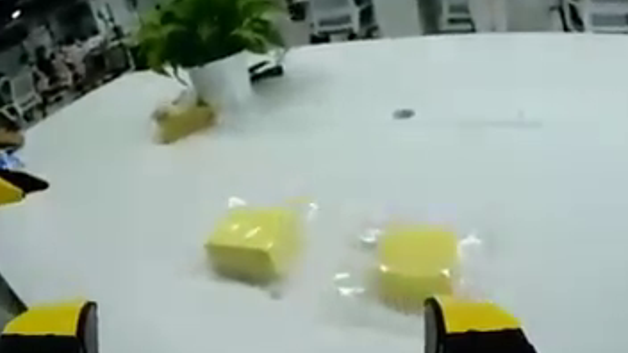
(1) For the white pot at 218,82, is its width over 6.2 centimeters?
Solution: yes
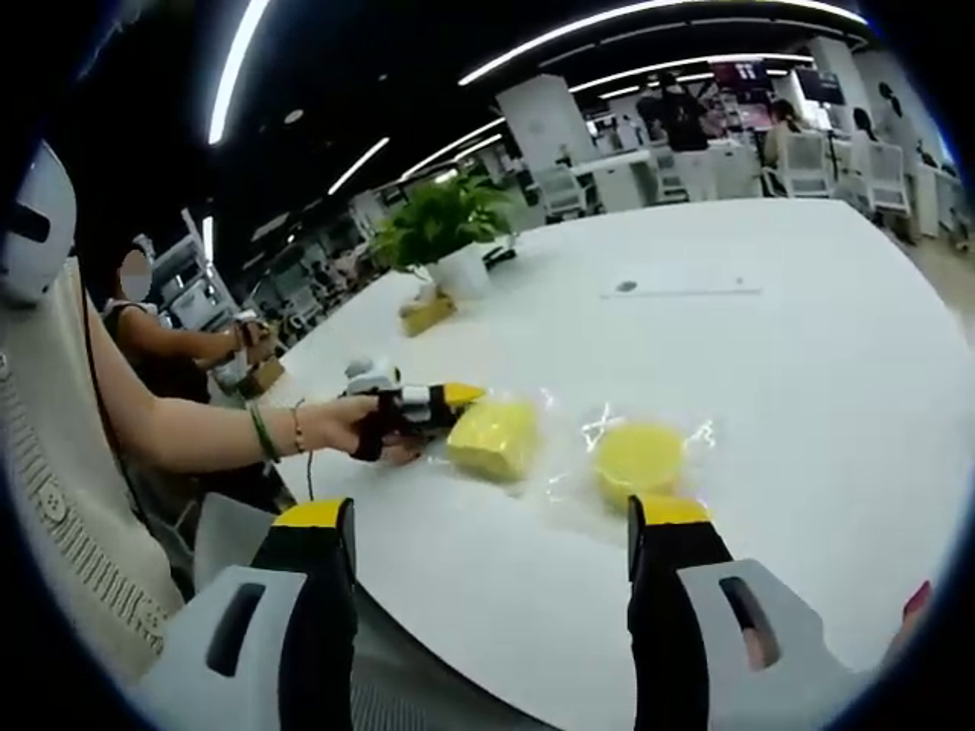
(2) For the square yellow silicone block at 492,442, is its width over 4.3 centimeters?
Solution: yes
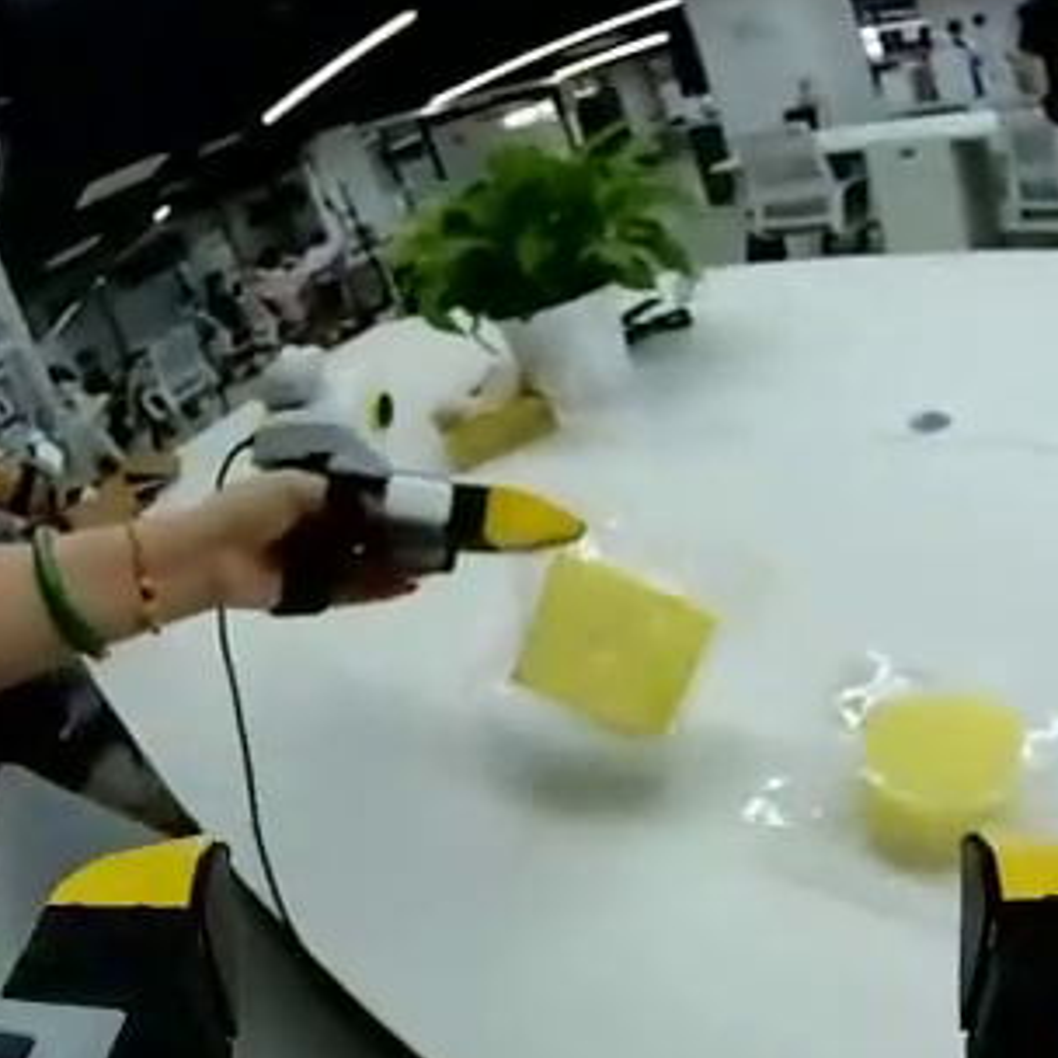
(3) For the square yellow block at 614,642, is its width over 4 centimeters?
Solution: yes
